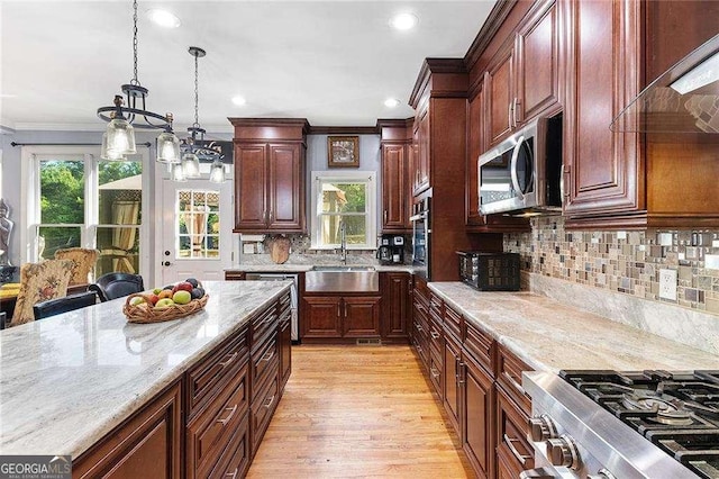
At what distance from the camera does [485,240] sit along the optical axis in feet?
9.95

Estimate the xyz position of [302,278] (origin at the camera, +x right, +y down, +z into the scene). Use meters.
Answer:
(-0.66, 0.45, 4.10)

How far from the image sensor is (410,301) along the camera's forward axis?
4.09 meters

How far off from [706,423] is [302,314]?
3.65 meters

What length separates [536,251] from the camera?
2.47 metres

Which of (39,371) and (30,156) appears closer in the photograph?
(39,371)

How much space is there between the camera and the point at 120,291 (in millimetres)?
2609

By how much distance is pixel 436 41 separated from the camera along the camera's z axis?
2.66 m

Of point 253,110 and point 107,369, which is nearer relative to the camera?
point 107,369

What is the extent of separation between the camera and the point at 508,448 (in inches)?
55.8

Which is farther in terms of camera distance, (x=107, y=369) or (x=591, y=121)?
(x=591, y=121)

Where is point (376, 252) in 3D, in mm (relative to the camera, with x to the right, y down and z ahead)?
(237, 176, 4816)

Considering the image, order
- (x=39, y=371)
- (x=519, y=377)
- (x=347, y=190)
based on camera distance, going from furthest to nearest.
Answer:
(x=347, y=190), (x=519, y=377), (x=39, y=371)

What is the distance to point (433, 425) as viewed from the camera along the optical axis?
240 cm

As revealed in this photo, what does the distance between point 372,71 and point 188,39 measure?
4.88ft

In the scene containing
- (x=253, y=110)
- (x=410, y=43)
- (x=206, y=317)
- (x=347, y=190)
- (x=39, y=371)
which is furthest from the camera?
(x=347, y=190)

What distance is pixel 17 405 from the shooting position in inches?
31.1

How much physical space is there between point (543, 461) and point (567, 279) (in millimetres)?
1333

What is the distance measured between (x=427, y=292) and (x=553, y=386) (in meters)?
2.09

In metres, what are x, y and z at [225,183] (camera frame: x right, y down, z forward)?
(-1.84, -0.76, 4.83)

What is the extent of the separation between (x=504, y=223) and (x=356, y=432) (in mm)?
1762

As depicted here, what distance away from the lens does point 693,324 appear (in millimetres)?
1266

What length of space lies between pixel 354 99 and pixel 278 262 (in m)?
2.30
